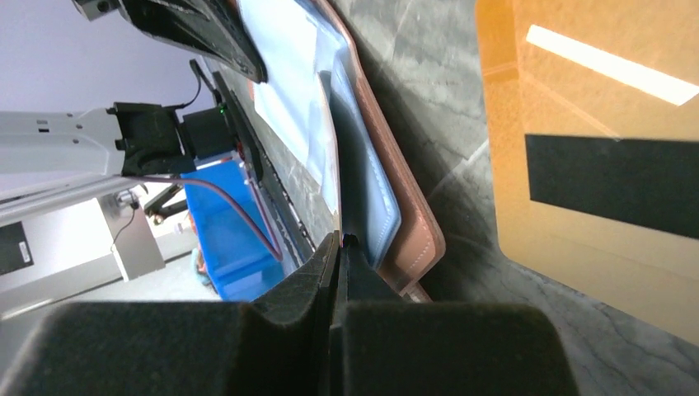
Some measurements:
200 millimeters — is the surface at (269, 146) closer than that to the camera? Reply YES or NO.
NO

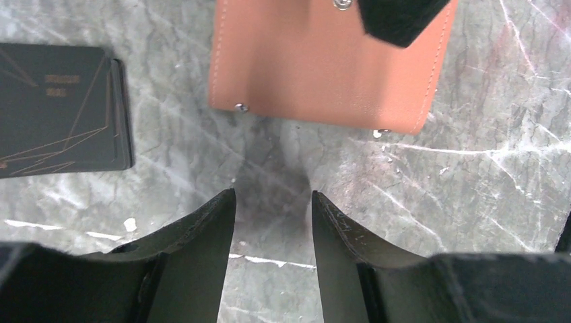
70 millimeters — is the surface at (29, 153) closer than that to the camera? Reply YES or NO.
NO

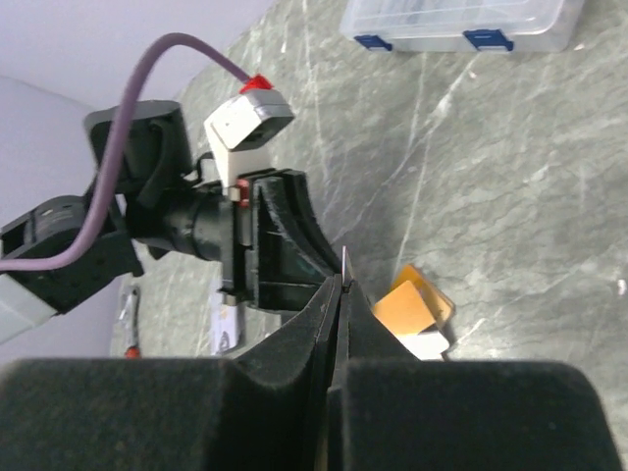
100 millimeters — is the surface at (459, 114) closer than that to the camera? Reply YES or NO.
NO

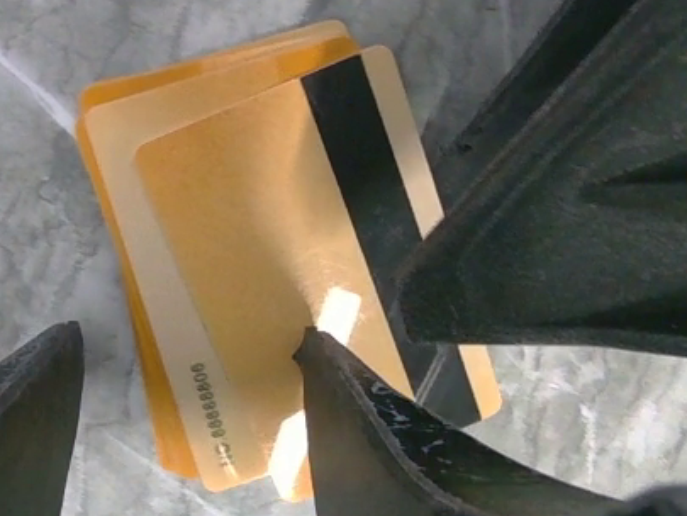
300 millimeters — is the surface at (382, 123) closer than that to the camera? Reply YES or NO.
YES

